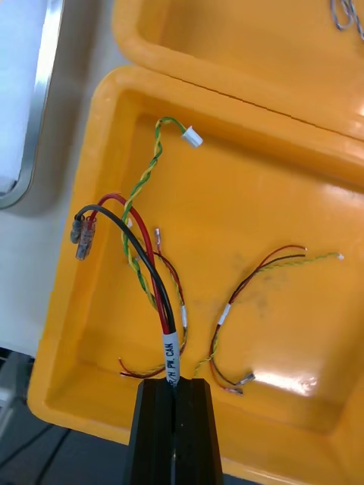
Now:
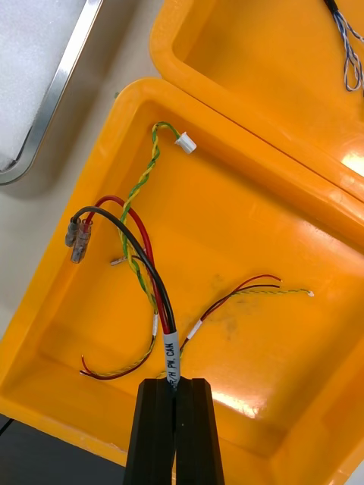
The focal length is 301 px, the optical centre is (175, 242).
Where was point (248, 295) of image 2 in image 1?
[273, 270]
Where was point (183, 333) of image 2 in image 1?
[214, 319]
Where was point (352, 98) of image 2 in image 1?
[346, 38]
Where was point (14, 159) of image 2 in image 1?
[16, 179]
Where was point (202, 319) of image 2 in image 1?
[230, 302]
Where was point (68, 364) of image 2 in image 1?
[108, 367]
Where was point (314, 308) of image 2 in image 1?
[347, 271]
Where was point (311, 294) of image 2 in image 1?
[340, 257]
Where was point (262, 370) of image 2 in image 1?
[304, 344]
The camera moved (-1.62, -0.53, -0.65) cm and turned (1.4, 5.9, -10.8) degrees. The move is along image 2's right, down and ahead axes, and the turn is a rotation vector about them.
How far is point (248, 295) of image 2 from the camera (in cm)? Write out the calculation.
Match in image 1: (273, 270)
Lens distortion: small
Corrected for the turn = (273, 270) rotated by (-1.4, -5.9, 10.8) degrees = (233, 291)
Shift in x = 233 − 248 = -15 px
Pixels from centre = 233 − 175 = 58 px
Depth = (focal length × move right − pixels from centre × move ahead) / shift = (301 × (-1.62) − 58 × (-0.65)) / (-15) = (-487.62 − (-37.7)) / (-15) = -449.92 / (-15) = 30.0 cm
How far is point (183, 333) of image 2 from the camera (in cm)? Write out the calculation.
Match in image 1: (214, 319)
Lens distortion: small
Corrected for the turn = (214, 319) rotated by (-1.4, -5.9, 10.8) degrees = (167, 329)
Shift in x = 167 − 183 = -16 px
Pixels from centre = 167 − 175 = -8 px
Depth = (focal length × move right − pixels from centre × move ahead) / shift = (301 × (-1.62) − (-8) × (-0.65)) / (-16) = (-487.62 − 5.2) / (-16) = -492.82 / (-16) = 30.8 cm
